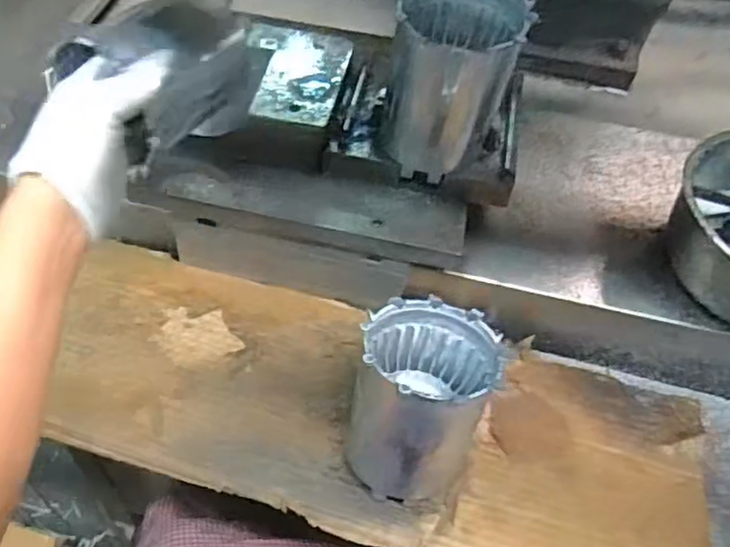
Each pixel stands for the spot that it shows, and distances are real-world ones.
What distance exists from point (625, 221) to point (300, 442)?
0.37 metres

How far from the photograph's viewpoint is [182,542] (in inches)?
24.39

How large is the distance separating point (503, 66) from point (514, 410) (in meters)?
0.26

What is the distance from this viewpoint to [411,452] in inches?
17.25

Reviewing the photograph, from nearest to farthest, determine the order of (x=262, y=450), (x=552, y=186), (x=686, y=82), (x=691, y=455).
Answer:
(x=262, y=450) < (x=691, y=455) < (x=552, y=186) < (x=686, y=82)

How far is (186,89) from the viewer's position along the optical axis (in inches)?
17.23

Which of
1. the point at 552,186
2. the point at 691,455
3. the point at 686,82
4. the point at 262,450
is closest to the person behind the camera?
the point at 262,450

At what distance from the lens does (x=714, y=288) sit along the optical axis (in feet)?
1.78

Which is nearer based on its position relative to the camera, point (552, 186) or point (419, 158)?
point (419, 158)

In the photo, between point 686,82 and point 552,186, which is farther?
point 686,82

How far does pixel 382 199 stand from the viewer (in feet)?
1.81

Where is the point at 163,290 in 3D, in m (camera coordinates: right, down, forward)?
(-0.190, 0.017, 0.574)

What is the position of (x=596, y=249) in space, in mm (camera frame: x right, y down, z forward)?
(202, -16, 611)

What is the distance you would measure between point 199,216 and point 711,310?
0.43 metres

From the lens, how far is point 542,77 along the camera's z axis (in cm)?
97.1

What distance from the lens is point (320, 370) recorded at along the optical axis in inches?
21.13

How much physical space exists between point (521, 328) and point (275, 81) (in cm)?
30.8

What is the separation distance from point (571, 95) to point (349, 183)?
53.1 centimetres

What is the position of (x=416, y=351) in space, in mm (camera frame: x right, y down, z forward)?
(35, 61, 486)

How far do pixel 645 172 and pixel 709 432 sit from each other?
258 millimetres

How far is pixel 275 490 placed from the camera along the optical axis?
0.47m

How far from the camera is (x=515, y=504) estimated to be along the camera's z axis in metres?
0.49
